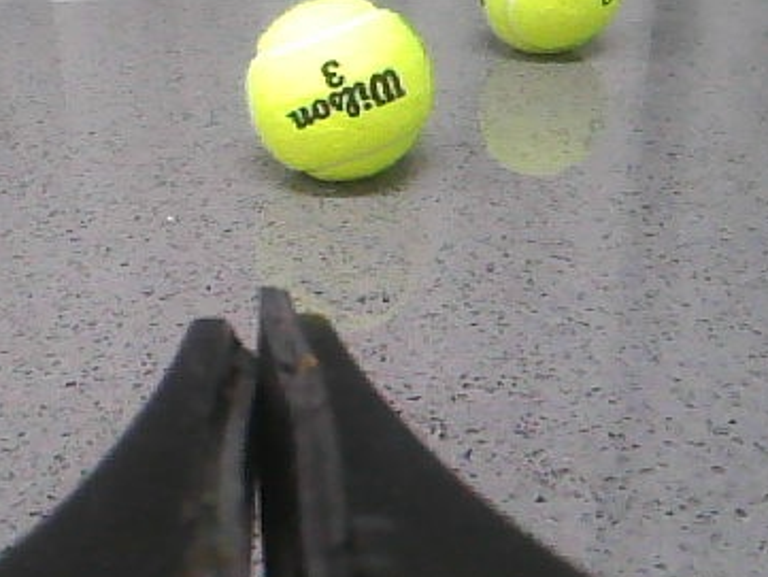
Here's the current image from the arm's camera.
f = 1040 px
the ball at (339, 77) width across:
7 centimetres.
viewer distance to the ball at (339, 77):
37 centimetres.
